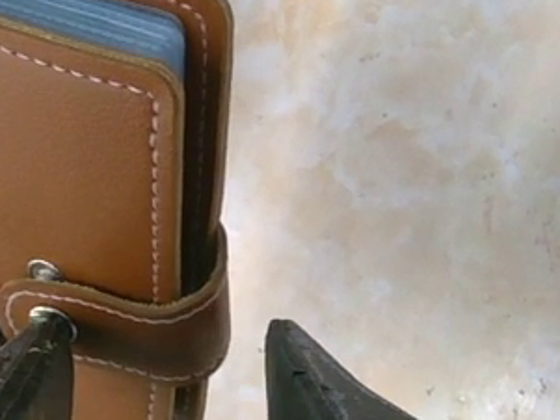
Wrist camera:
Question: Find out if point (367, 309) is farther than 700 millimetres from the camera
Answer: no

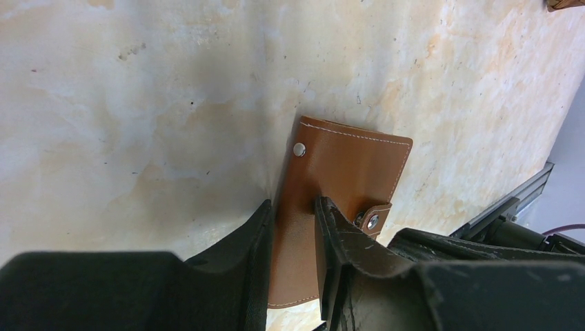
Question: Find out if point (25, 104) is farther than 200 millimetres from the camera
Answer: no

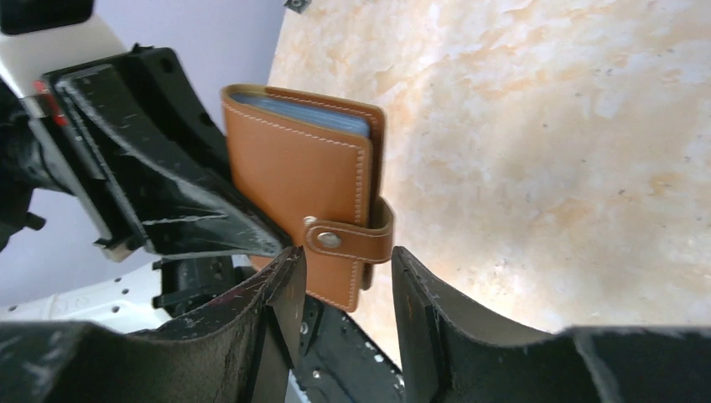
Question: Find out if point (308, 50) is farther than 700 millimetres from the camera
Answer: no

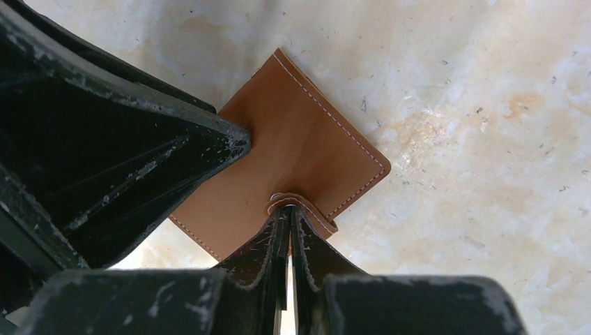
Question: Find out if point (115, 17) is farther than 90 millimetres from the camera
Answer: yes

